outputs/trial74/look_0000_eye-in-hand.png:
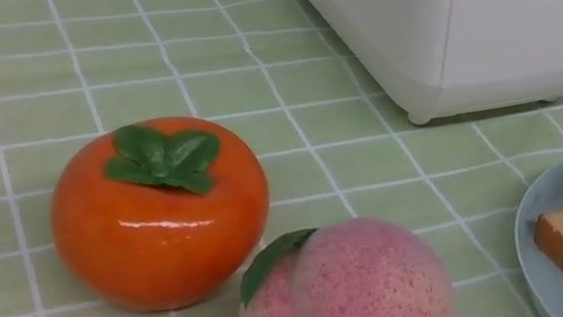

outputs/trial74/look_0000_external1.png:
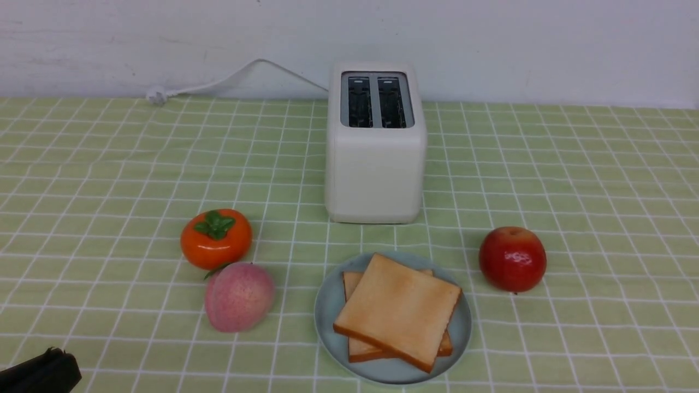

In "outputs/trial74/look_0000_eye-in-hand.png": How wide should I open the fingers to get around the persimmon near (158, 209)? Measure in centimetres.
8.3 centimetres
